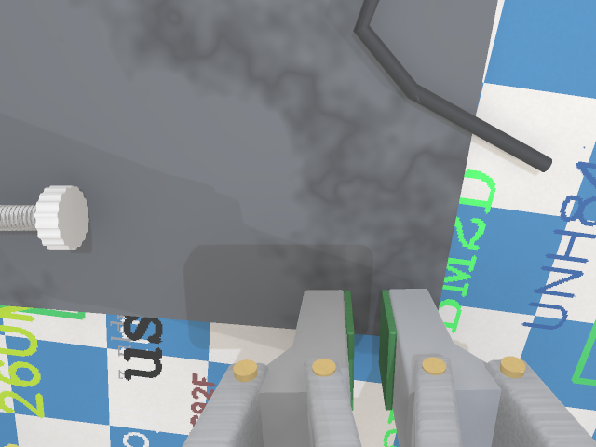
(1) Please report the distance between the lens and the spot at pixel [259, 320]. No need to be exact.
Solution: Approximately 14 centimetres
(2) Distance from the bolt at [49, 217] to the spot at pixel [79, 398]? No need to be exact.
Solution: Approximately 6 centimetres
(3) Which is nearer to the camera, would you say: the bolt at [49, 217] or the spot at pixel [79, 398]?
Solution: The bolt at [49, 217]
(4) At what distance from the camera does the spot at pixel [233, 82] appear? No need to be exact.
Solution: Approximately 12 centimetres
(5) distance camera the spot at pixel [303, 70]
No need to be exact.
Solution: Approximately 11 centimetres
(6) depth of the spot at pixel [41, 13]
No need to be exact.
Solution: Approximately 11 centimetres
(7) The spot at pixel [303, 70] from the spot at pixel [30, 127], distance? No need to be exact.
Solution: Approximately 6 centimetres
